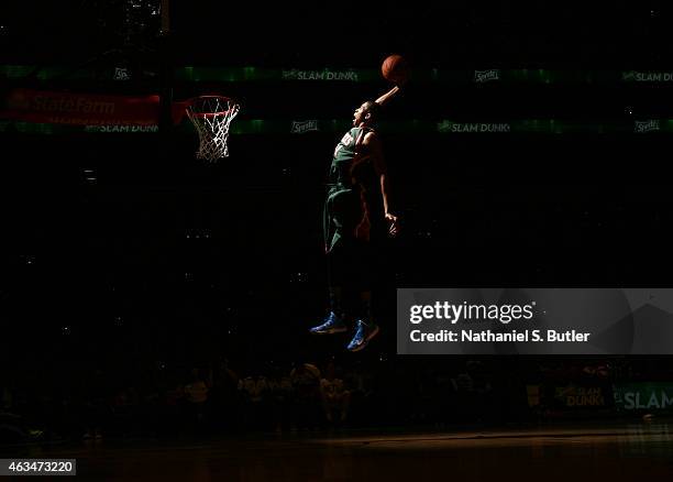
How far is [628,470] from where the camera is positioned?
930 cm

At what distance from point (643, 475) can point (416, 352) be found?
11.2 meters

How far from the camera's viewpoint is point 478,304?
1998cm

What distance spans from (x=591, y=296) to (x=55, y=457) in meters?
11.6

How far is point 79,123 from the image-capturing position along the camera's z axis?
15.7 m

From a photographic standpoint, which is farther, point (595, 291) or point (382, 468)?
point (595, 291)

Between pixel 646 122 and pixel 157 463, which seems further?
pixel 646 122

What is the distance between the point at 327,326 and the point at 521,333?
12.2m

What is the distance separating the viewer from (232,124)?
24.8 meters

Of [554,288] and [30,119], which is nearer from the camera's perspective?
[30,119]

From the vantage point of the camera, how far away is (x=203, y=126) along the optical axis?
15164mm

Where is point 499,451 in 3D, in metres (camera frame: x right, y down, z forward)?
(1.80, 2.33, 11.61)

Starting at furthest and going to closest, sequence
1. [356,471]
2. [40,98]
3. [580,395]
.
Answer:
[580,395] > [40,98] > [356,471]

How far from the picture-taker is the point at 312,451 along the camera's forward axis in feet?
39.6

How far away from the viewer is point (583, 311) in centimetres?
2036

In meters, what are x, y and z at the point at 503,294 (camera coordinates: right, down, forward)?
(3.19, 1.02, 20.12)

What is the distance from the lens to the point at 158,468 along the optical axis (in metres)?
10.5

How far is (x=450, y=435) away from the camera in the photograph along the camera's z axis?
15219 millimetres

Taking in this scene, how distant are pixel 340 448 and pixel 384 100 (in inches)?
216

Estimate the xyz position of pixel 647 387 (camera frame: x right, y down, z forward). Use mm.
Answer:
(5919, 2797, 20016)

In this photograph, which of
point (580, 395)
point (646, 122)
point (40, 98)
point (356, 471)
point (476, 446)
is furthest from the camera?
point (646, 122)

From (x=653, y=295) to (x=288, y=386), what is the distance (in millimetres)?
7752

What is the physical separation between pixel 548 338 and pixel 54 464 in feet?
40.0
